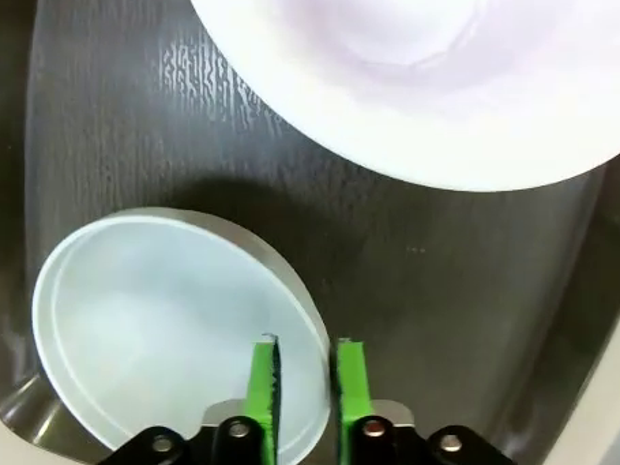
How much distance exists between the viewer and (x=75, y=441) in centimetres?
23.4

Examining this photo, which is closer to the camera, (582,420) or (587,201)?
(587,201)

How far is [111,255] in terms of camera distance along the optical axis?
159mm

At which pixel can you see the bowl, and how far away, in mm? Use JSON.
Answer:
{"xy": [165, 334], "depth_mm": 175}

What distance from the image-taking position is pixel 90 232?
5.74 inches

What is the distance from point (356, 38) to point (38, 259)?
0.571ft

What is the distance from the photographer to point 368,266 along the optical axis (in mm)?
203

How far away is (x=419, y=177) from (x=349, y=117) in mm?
14

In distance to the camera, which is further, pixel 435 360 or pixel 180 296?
pixel 435 360

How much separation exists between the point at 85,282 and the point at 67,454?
134 millimetres

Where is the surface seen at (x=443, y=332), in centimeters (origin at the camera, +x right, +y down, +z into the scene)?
(6.0, 4.4, 21.3)

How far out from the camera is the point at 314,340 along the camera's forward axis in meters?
0.15

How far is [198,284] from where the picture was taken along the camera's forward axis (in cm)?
16.5

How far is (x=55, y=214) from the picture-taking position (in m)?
0.20

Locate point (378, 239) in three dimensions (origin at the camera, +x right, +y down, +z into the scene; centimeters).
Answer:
(2.8, 0.3, 19.9)

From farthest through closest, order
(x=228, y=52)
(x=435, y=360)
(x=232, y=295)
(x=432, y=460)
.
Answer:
(x=435, y=360) → (x=232, y=295) → (x=432, y=460) → (x=228, y=52)

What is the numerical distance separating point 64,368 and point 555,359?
21.2cm

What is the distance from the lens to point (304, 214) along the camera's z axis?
0.20 meters
